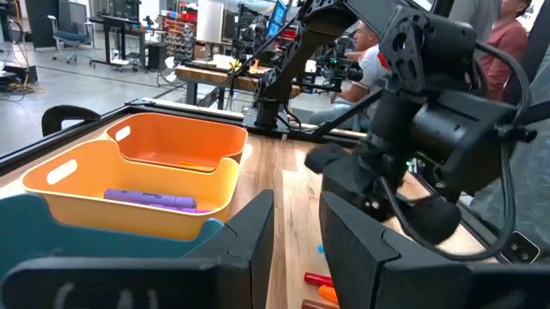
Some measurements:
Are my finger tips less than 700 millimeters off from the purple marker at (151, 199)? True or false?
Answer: True
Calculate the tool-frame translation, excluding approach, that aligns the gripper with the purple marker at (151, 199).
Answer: Left: 173 millimeters and down: 119 millimeters
